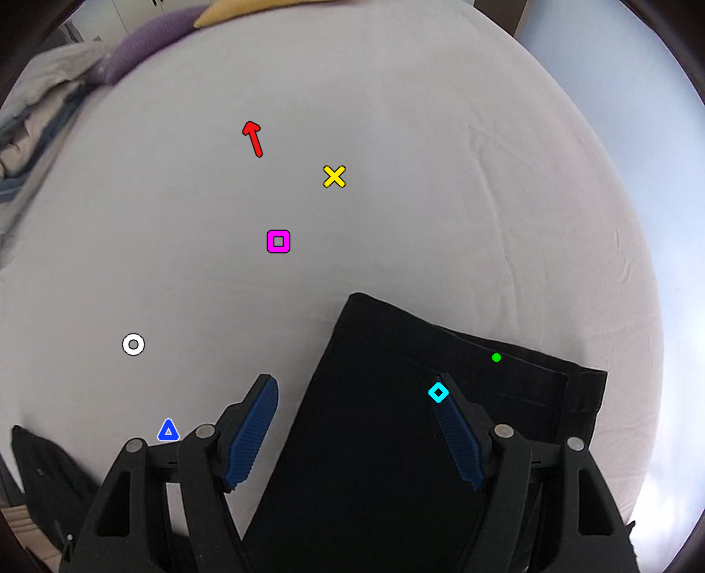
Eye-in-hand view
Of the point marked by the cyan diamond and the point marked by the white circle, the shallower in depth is the point marked by the cyan diamond.
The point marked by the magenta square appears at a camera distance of 15.7 cm.
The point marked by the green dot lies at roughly 14.0 cm from the camera.
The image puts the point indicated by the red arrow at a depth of 18.5 cm.
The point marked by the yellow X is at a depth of 16.7 cm.
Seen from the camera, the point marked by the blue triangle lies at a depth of 13.0 cm.
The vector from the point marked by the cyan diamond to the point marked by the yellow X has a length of 14.6 cm.
